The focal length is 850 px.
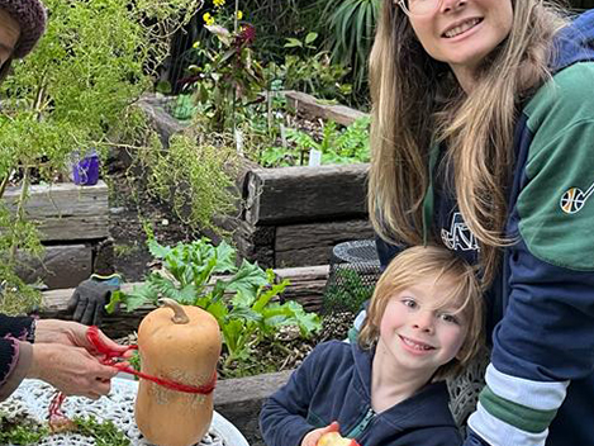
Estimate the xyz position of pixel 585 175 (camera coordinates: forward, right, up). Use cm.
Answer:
(128, 40, 7)

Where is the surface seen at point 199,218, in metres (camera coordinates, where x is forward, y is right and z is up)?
(2.41, -0.28, 0.01)

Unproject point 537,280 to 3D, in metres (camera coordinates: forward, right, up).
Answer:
(1.31, 0.35, -0.08)

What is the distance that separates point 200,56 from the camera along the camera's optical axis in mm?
6800

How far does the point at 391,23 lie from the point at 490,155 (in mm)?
349

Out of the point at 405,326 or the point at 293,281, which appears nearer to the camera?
the point at 405,326

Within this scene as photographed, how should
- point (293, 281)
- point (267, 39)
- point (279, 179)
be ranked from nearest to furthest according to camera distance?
point (293, 281) → point (279, 179) → point (267, 39)

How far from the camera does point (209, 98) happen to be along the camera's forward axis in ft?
16.0

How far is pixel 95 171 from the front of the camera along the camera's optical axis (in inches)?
132

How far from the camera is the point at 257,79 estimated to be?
4.80 m

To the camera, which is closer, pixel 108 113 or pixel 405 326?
pixel 405 326

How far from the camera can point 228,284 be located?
2502 mm

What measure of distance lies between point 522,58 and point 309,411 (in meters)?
0.80

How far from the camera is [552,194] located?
1.30 metres

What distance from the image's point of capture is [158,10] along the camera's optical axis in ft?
7.19

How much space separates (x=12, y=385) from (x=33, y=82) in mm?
903

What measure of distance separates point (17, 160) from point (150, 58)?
57 cm

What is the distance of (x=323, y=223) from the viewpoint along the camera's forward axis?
407cm

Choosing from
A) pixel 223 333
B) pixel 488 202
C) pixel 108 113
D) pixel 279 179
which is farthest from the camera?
pixel 279 179

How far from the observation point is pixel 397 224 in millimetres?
1724

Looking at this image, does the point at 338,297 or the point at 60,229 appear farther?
the point at 60,229

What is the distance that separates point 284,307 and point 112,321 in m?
0.54

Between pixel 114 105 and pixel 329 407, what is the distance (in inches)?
36.0
